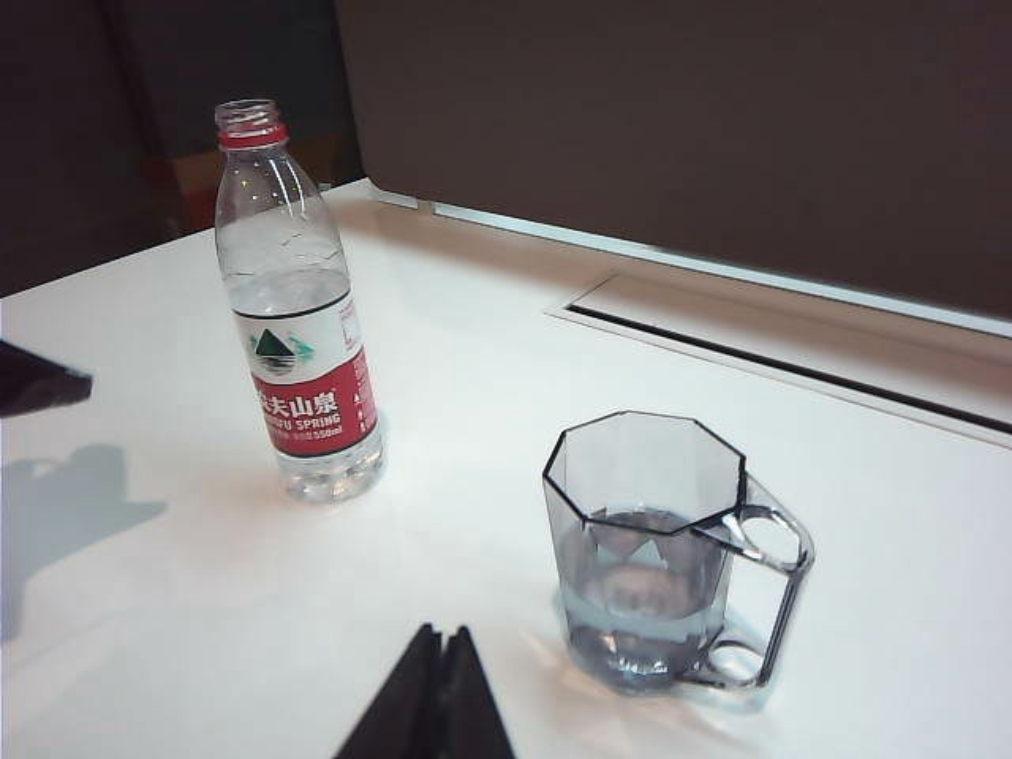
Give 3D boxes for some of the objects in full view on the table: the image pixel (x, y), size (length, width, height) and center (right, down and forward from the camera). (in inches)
- clear glass mug: [650, 514]; [5.4, 4.1, 4.1]; [3.3, 2.6, 13.2] in

